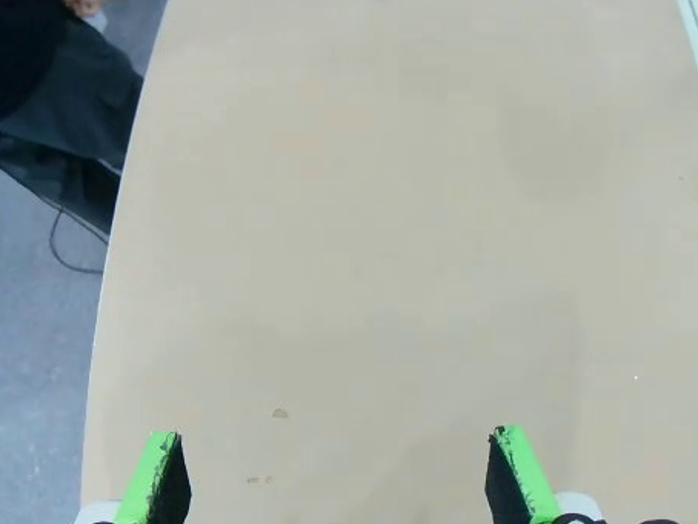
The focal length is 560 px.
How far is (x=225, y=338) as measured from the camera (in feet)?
1.552

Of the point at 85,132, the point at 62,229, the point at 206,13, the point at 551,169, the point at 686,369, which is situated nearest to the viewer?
the point at 686,369

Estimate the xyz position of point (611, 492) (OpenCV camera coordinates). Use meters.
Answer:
(0.214, 0.183, 0.390)

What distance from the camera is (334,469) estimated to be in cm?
42.8

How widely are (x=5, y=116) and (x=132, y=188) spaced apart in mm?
435

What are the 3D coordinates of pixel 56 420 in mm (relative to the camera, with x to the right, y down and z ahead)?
(-868, 452, 1439)

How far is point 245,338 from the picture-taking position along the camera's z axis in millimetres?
470

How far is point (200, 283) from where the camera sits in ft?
1.612

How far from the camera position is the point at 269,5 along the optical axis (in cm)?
57.7

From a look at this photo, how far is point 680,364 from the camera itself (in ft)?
1.346

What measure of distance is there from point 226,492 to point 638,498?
0.347 meters

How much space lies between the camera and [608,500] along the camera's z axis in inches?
15.30

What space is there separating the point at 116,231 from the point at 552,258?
0.411m

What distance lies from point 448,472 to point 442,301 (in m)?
0.140

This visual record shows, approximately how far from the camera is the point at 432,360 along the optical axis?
443 mm

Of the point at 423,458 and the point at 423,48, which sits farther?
the point at 423,48

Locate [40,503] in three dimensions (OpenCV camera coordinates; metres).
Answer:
(-0.923, 0.699, 1.367)

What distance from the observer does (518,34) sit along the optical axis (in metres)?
0.523

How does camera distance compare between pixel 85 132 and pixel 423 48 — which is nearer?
pixel 423 48

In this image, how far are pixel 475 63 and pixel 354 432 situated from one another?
0.365 m

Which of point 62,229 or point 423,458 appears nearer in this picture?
point 423,458

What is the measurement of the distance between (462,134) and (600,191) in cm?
13.6

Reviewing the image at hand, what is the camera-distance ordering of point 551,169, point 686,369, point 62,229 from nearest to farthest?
point 686,369
point 551,169
point 62,229
